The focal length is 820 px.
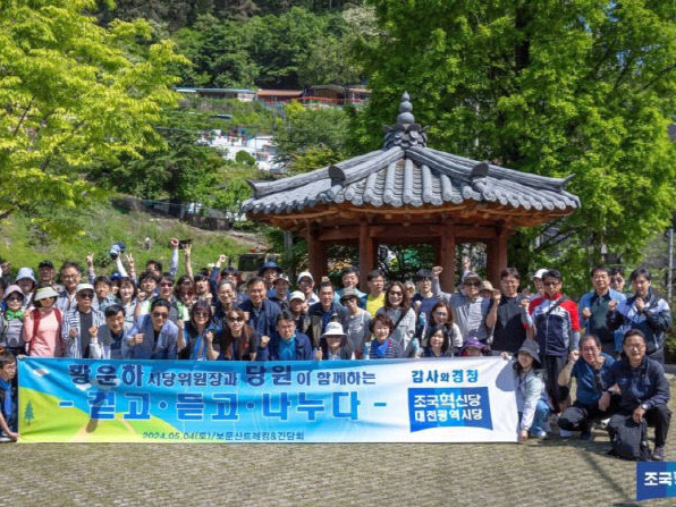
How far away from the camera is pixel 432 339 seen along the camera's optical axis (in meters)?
9.49

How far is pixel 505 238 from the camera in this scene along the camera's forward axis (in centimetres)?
1346

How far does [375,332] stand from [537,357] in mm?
1839

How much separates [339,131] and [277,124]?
14.6 meters

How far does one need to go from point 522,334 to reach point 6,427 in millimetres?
6043

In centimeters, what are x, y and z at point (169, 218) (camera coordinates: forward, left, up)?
(5320, 1103, 230)

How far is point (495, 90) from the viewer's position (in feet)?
60.7

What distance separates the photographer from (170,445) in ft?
29.4

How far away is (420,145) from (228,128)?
209ft

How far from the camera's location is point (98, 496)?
697 cm

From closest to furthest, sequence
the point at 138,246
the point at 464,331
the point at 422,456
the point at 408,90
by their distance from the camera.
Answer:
the point at 422,456, the point at 464,331, the point at 408,90, the point at 138,246

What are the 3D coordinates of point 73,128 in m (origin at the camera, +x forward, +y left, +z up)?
(11.74, 3.84, 1.81)

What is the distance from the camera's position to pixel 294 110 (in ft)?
250

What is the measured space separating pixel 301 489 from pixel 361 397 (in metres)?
2.01

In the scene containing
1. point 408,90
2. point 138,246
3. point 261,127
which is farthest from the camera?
point 261,127

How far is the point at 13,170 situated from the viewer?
10719 mm

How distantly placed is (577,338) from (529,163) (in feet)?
27.6

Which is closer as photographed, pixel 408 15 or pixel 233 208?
pixel 408 15

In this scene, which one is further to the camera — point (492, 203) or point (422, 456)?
point (492, 203)

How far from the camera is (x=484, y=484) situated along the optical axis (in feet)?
24.1

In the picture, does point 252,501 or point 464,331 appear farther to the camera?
point 464,331

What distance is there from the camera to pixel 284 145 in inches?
2451

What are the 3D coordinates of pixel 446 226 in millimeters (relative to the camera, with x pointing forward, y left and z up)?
(12399, -1640, 412)
